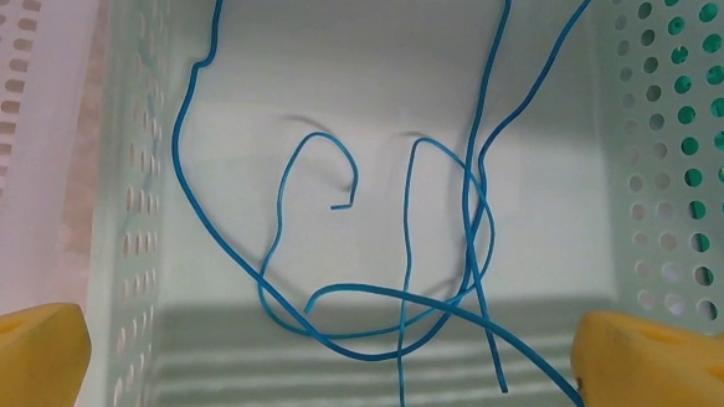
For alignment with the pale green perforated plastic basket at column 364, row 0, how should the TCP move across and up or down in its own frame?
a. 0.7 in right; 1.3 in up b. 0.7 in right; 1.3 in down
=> a
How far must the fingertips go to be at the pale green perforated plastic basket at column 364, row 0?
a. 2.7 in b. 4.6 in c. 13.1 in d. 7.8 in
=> d
